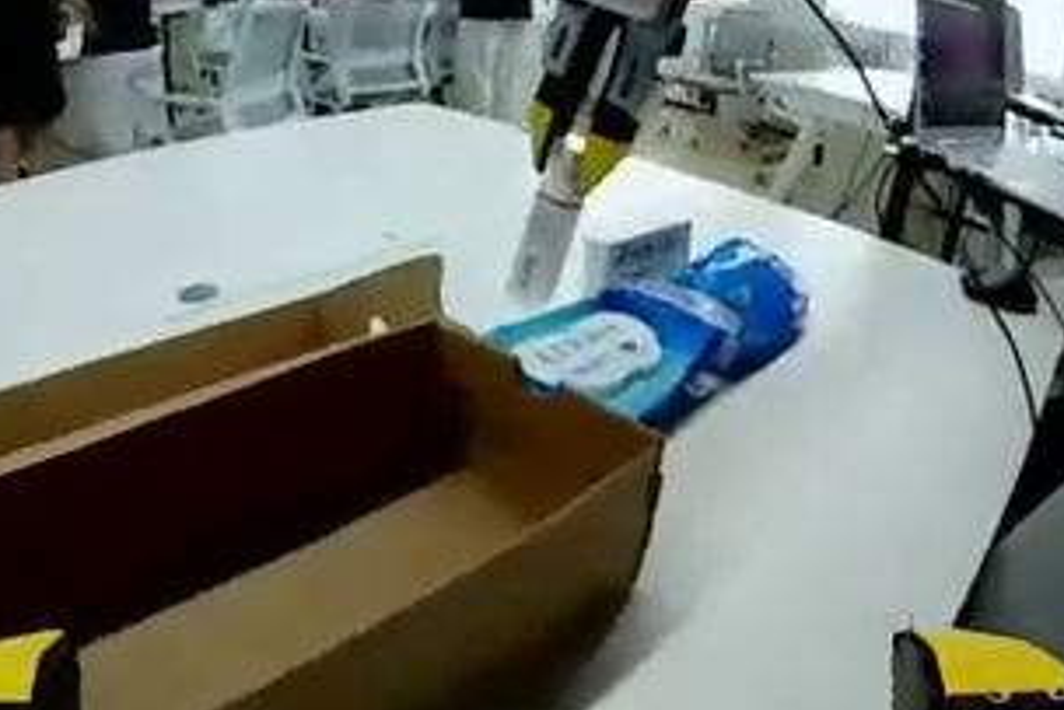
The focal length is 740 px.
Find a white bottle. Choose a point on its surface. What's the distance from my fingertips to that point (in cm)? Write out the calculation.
Where the fingertips would meet: at (478, 605), depth ≈ 12.4 cm
White bottle: at (547, 236), depth ≈ 49.5 cm
Ahead = object depth - fingertip depth = 49.5 - 12.4 = 37.1 cm
Right of the fingertips ≈ 3.9 cm
Down from the fingertips ≈ -10.7 cm
Straight-line distance = √(ahead² + right² + down²) = √(37.1² + 3.9² + (-10.7)²) = 38.8 cm
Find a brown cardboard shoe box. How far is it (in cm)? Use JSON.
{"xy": [306, 526], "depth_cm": 37.0}
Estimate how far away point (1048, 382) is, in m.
0.528
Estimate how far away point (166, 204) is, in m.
0.835
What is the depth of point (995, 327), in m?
0.623
